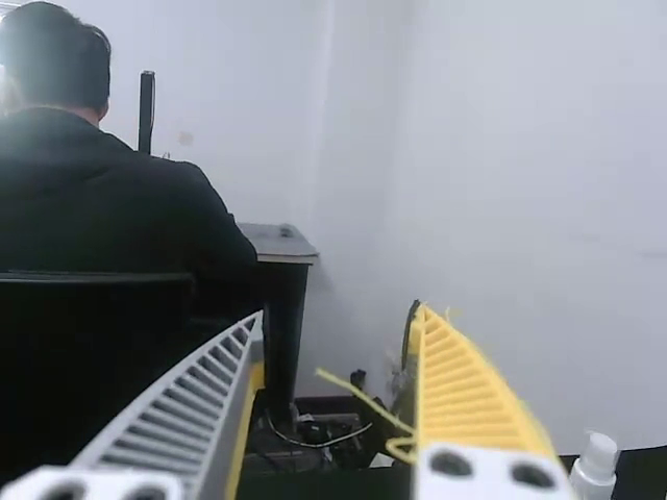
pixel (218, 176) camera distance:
69.5 inches
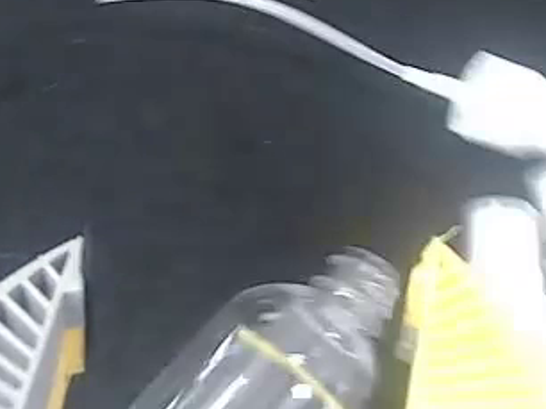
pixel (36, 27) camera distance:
9.6 inches
